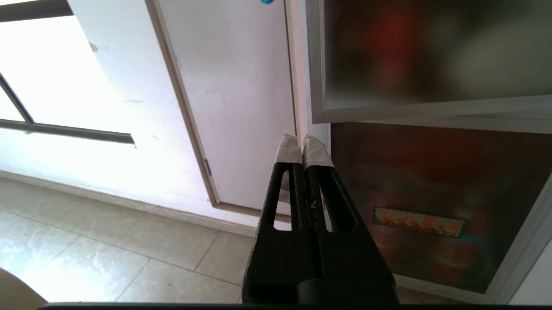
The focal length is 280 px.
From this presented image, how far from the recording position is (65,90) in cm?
161.6

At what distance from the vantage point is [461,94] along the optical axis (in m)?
0.583

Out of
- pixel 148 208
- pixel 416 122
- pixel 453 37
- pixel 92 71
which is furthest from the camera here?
pixel 148 208

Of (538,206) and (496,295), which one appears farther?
(496,295)

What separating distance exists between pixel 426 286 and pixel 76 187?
2.356 meters

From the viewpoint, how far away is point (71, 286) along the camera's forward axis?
4.834 ft

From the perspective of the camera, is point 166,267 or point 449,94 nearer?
point 449,94

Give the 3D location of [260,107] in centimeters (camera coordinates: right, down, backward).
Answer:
(-7.0, -19.6, -112.9)

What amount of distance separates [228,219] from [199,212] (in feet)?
0.662

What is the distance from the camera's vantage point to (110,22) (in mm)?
1128

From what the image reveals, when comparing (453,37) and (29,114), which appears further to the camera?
(29,114)

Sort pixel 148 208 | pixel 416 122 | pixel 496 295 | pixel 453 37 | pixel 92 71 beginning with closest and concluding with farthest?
pixel 453 37
pixel 416 122
pixel 496 295
pixel 92 71
pixel 148 208

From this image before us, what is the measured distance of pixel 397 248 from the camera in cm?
100.9

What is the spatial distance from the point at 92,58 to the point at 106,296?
3.924ft

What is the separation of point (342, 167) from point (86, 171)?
1.850m

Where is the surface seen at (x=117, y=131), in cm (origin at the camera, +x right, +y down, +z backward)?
(-96.2, -14.9, -165.7)

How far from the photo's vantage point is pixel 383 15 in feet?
1.678

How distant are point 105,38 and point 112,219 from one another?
119.9 centimetres

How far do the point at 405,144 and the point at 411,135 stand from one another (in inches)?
1.17

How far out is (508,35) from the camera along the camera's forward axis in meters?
0.513

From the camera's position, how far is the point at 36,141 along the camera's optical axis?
6.374 feet

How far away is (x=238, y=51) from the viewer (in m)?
1.027

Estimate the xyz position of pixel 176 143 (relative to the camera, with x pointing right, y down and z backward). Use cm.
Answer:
(-50.4, -6.6, -138.5)
